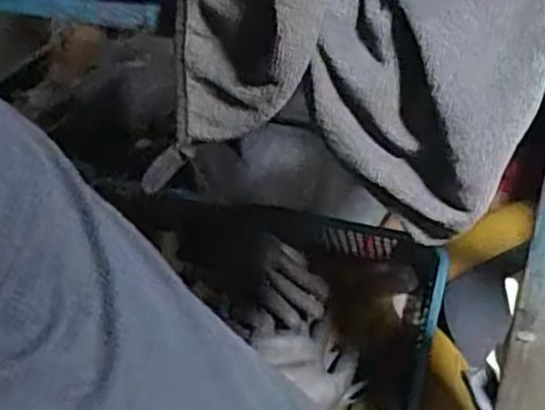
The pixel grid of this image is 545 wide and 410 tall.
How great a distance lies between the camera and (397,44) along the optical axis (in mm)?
373

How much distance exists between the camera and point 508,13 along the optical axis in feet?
1.189

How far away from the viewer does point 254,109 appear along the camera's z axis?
0.428 meters

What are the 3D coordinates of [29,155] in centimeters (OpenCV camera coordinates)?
(-7.6, -1.6, 24.1)

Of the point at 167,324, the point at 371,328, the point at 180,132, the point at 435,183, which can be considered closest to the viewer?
the point at 167,324

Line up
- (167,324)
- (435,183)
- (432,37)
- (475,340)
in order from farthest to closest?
(475,340) → (435,183) → (432,37) → (167,324)

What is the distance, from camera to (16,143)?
0.784 ft

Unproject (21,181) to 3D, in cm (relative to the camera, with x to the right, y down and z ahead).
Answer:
(-7.5, -0.7, 23.1)

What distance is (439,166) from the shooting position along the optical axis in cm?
39.9

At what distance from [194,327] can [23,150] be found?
82mm

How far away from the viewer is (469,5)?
363mm

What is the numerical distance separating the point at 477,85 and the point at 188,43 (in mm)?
172

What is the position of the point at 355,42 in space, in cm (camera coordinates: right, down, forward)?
(4.4, -8.6, 38.5)

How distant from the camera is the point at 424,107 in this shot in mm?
380

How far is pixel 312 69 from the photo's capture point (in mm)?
397

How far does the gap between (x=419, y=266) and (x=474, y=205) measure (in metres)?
0.450

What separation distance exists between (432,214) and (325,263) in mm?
479

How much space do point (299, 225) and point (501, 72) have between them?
546 mm

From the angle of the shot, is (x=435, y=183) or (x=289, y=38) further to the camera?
(x=435, y=183)

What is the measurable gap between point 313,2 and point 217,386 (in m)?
0.207

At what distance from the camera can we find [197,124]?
461mm

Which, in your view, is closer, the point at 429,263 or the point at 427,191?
the point at 427,191

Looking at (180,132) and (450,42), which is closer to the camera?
(450,42)
